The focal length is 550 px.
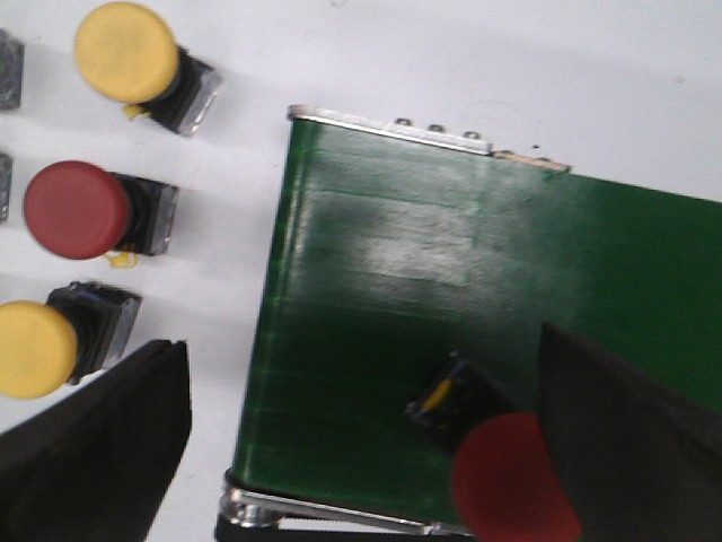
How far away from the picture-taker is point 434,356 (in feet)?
0.723

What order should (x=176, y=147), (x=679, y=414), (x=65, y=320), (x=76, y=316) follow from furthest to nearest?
1. (x=176, y=147)
2. (x=76, y=316)
3. (x=65, y=320)
4. (x=679, y=414)

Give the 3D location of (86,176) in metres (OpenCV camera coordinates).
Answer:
(-0.103, -0.026, 0.209)

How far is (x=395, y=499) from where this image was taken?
0.221 meters

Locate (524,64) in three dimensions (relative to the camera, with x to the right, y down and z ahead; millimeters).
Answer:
(84, -94, 288)

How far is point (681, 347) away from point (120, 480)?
8.46 inches

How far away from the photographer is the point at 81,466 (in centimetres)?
7.4

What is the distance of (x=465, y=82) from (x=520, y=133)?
39 millimetres

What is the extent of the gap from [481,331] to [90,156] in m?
0.210

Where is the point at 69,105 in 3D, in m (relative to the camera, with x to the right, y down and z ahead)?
(-0.147, -0.071, 0.281)

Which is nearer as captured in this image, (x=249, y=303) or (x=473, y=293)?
(x=473, y=293)

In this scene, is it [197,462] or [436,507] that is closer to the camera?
[436,507]

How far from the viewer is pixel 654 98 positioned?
29.1cm

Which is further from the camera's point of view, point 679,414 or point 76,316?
point 76,316

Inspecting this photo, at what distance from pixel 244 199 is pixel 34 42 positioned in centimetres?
13.0

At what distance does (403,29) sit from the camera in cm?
28.6

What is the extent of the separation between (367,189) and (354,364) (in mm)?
69

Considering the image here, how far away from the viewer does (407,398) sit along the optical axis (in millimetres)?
220

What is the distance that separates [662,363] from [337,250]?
0.137 m

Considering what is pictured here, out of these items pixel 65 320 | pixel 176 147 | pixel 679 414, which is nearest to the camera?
pixel 679 414

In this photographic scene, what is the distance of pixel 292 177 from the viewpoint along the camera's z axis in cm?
21.9

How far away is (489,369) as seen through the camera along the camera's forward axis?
221 mm

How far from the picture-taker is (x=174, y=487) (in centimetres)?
28.8
